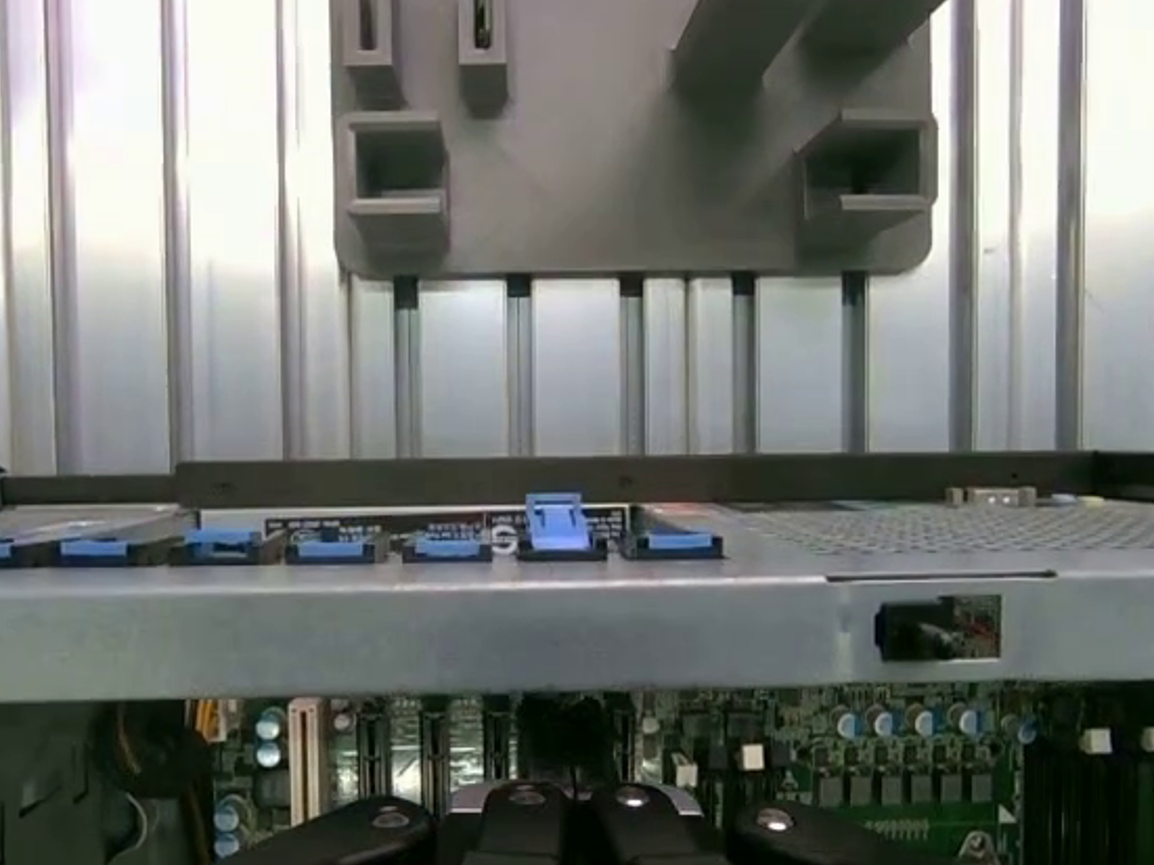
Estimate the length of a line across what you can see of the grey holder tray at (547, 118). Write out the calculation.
Actual size ≈ 17.8 cm
Opposite edges: (336, 119), (930, 119)
Apparent size = 930 - 336 = 594 px
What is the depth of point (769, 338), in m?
0.294
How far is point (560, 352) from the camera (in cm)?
29.2
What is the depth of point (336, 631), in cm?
12.2
